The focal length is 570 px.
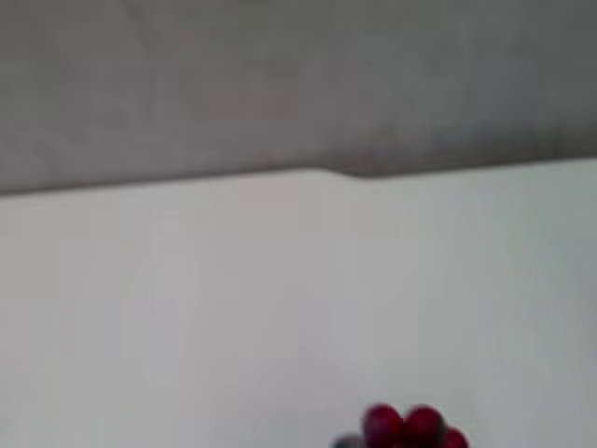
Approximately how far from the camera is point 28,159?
0.486 meters

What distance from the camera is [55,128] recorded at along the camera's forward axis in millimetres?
469

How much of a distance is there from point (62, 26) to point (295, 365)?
29.3 cm

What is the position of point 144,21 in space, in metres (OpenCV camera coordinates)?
(-0.108, -0.151, 0.420)

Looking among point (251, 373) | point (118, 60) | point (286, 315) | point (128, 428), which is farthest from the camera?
point (118, 60)

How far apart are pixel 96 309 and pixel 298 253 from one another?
15.7 centimetres

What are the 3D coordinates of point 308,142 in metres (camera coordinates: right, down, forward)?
(0.014, -0.075, 0.505)

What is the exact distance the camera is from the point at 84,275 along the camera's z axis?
44.4cm

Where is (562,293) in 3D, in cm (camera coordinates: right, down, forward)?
(19.2, 4.8, 41.0)

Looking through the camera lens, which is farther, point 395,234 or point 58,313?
point 395,234

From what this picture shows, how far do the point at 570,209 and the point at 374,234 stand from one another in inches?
6.56

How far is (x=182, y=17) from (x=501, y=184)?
30.3 centimetres

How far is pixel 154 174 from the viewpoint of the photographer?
51.0 cm

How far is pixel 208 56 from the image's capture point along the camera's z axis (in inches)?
17.43

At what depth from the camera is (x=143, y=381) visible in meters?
0.366

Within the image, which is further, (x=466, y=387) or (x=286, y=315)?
(x=286, y=315)

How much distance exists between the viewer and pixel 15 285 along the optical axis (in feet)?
1.442

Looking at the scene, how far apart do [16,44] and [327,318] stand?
30.2 cm

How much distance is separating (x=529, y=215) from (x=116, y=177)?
0.356 metres

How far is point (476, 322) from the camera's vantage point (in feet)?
1.286

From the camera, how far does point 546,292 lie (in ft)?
1.348

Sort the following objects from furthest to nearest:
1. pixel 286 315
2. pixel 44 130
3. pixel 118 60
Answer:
pixel 44 130
pixel 118 60
pixel 286 315

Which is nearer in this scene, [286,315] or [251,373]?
[251,373]
